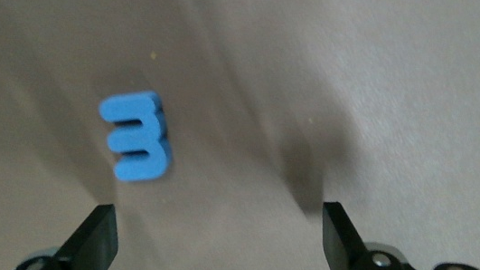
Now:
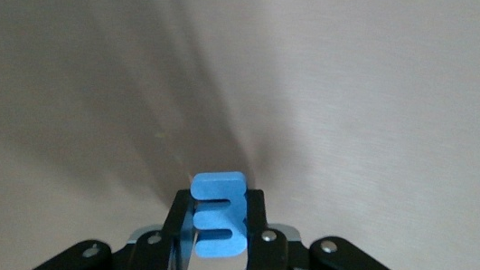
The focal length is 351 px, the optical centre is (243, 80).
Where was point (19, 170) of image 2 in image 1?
[20, 102]
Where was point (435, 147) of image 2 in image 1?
out of view
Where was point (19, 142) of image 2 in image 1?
[16, 72]
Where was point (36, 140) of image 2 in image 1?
[33, 69]
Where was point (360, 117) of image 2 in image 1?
[394, 23]
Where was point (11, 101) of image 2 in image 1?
[2, 27]
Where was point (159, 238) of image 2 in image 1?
on the gripper
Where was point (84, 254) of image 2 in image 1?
on the gripper
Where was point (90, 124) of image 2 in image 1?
[87, 48]
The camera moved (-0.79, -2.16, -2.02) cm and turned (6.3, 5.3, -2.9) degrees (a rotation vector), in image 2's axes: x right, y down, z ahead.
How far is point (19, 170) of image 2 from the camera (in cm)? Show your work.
In image 1: (20, 102)
Lens distortion: small
Without the rotation = (20, 102) rotated by (-6.3, -5.3, 2.9) degrees = (-34, 131)
Parallax in x = -34 − 19 = -53 px
Pixels from centre = -34 − 243 = -277 px
Depth = (focal length × move right − pixels from centre × move ahead) ÷ parallax = (351 × (-0.79) − (-277) × (-2.02)) ÷ (-53) = (-277.29 − 559.54) ÷ (-53) = -836.83 ÷ (-53) = 15.8 cm
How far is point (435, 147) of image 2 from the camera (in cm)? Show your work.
In image 1: out of view, so can't triangulate
Estimated depth ≈ 16.7 cm
